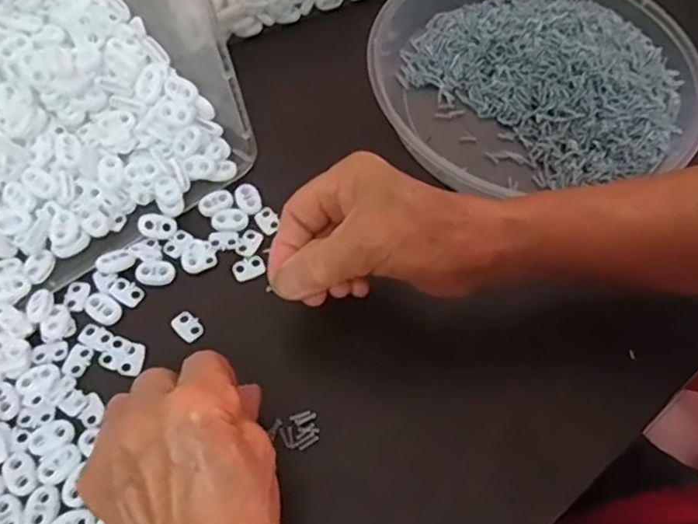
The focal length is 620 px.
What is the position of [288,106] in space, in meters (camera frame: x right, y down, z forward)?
(-0.044, -0.117, 0.479)

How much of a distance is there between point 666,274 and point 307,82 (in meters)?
0.294

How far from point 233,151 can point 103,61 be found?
0.304 ft

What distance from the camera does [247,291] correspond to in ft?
1.237

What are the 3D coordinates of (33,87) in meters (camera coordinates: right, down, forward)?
(-0.188, -0.104, 0.391)

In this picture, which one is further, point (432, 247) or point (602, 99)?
point (602, 99)

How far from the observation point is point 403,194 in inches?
11.48

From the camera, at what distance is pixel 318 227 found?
32.2 cm

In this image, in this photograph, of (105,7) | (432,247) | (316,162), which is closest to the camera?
(432,247)

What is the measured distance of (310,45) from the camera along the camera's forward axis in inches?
19.08

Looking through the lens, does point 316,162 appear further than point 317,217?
Yes

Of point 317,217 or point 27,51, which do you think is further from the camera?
point 27,51

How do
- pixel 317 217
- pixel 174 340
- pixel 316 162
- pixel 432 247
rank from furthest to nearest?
pixel 316 162, pixel 174 340, pixel 317 217, pixel 432 247

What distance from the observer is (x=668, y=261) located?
0.983ft

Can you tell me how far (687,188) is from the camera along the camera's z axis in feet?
0.977

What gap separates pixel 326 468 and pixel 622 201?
203 millimetres

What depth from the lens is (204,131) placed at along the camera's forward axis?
41.2cm

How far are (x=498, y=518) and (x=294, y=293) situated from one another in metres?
0.159

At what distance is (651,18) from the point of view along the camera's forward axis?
0.460 metres

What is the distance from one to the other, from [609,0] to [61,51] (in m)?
0.394

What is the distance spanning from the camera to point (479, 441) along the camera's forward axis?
13.32 inches

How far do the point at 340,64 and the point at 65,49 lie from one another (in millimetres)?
186

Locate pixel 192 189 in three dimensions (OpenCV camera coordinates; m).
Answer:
(-0.099, -0.046, 0.409)
